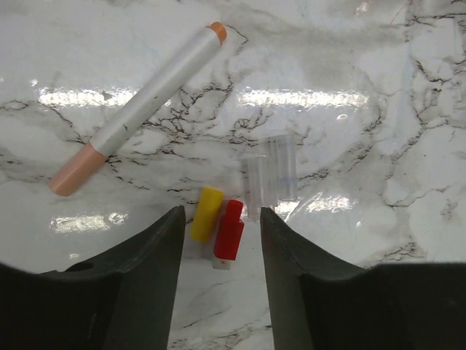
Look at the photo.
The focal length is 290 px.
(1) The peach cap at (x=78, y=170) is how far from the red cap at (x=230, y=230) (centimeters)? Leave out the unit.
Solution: 8.7
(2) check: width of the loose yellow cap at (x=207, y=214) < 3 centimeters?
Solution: Yes.
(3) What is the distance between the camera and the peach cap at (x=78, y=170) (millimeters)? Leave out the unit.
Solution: 145
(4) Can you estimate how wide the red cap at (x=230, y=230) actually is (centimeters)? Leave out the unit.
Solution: 1.4
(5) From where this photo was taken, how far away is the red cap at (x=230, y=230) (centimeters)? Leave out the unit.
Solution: 16.5
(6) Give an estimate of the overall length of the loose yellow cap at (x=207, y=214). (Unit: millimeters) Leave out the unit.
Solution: 32
